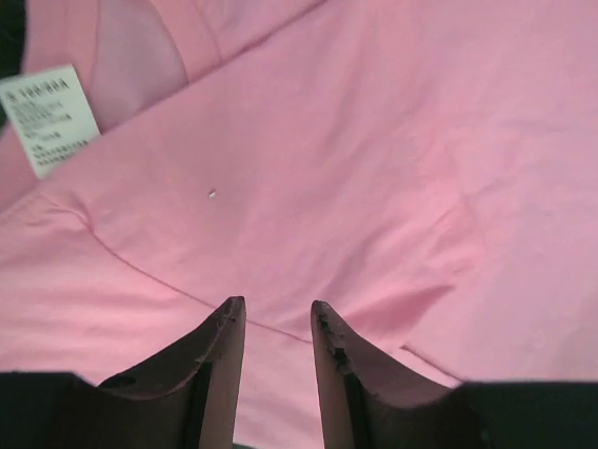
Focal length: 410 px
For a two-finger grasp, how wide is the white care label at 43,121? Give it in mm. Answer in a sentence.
The white care label at 43,121 has a width of 31 millimeters.
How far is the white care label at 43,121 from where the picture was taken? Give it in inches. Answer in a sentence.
Along the camera's viewing axis, the white care label at 43,121 is 6.5 inches out.
